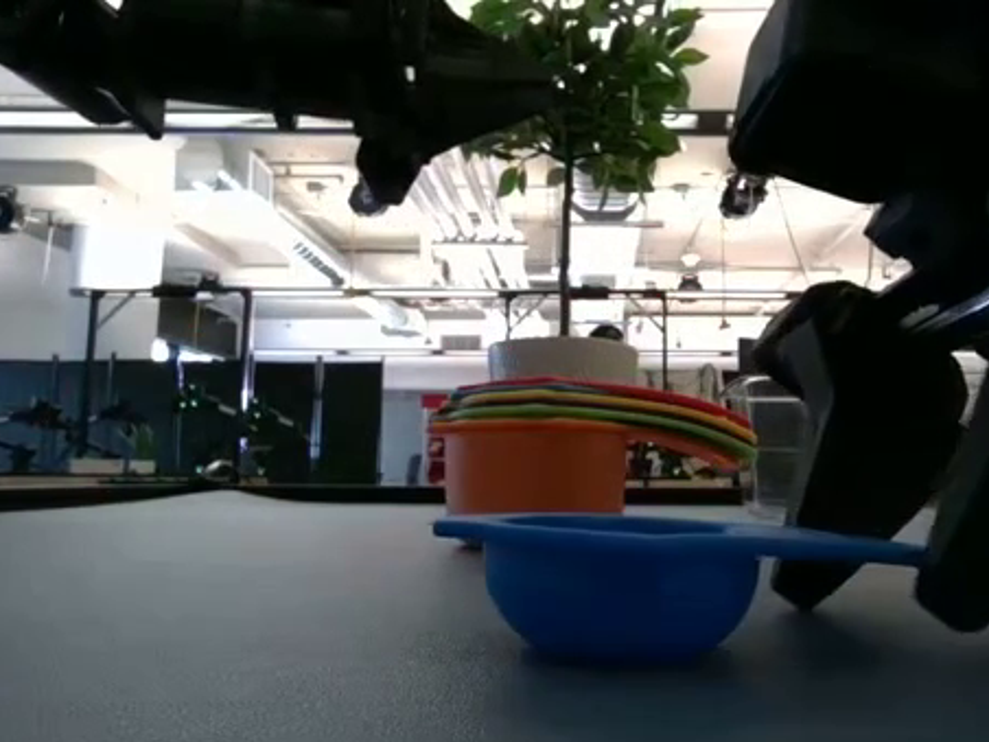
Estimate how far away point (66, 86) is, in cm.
36.3
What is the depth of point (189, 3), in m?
0.343
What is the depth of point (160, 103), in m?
0.375
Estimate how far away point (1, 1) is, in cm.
33.7
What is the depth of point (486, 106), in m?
0.406
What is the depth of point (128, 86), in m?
0.344
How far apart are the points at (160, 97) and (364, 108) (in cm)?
10.6
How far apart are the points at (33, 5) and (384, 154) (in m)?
0.172
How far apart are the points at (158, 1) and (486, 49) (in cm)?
15.6
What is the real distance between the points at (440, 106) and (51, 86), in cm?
19.4
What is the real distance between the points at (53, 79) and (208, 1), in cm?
9.0
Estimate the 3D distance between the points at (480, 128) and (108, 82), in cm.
18.1
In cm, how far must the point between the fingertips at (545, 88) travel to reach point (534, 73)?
1.8
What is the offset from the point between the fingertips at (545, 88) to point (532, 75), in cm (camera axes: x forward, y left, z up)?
-1.9, 0.6, -0.1
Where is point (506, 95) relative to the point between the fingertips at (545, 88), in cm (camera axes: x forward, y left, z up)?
0.7, 2.3, -0.1
